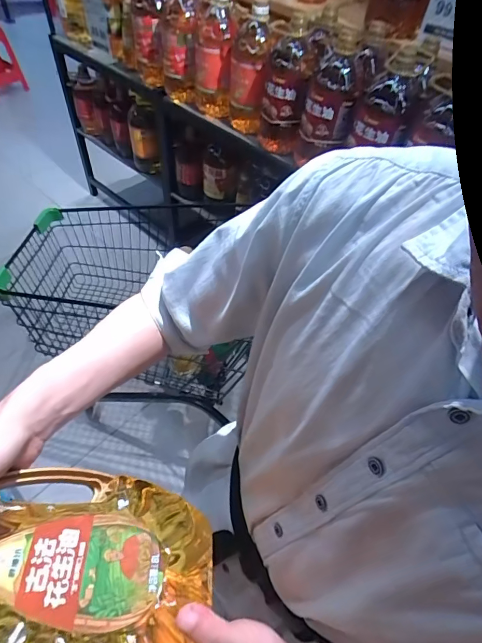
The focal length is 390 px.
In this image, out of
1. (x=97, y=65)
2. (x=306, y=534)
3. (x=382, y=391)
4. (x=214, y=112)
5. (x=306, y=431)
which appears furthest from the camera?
(x=97, y=65)

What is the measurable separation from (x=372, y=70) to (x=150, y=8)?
0.825 meters

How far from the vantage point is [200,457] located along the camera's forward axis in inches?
23.55

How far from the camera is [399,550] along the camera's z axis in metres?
0.252

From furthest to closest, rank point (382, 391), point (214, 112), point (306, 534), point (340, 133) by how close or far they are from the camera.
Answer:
point (214, 112), point (340, 133), point (306, 534), point (382, 391)

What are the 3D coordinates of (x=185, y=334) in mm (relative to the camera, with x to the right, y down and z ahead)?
(-61, 14, 426)

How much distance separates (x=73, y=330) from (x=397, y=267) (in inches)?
44.25

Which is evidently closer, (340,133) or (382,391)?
(382,391)

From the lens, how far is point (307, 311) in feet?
0.973

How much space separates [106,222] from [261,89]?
0.671 metres

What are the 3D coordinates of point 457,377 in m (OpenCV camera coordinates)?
(0.117, 0.030, 0.211)

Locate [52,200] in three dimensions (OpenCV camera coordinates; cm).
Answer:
(-115.1, -73.6, 238.8)

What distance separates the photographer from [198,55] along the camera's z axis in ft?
4.216

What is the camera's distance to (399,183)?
0.259 meters

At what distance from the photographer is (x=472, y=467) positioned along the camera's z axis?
209mm

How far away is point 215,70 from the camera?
1.305m

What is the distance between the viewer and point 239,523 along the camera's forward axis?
1.523 feet

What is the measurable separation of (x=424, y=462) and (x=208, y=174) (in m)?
1.559

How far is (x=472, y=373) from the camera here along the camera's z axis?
0.199m

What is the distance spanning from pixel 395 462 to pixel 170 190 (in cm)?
168.0

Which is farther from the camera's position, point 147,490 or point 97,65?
point 97,65

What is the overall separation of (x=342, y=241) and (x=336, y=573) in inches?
9.92

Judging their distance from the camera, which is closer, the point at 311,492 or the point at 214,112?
the point at 311,492
